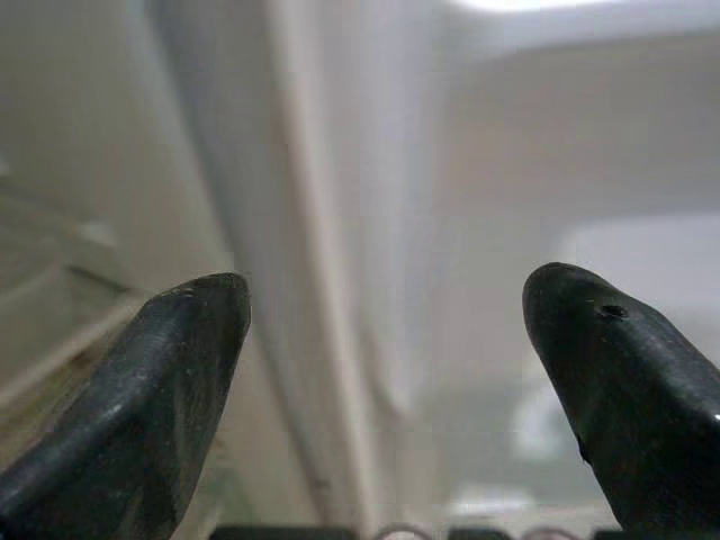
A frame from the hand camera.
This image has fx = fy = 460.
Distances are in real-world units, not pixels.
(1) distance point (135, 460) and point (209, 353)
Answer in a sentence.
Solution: Point (209, 353) lies at a distance from point (135, 460) of about 0.020 meters.
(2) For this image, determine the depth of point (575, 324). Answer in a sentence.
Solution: Looking through the camera, point (575, 324) is about 0.081 meters away.
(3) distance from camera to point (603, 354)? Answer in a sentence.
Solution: In this image, the depth of point (603, 354) is roughly 0.072 meters.
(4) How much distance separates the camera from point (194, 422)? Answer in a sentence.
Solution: The distance between the camera and point (194, 422) comes out to 0.071 meters.
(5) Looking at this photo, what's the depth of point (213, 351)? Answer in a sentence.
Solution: Relative to the camera, point (213, 351) sits at a depth of 0.077 meters.
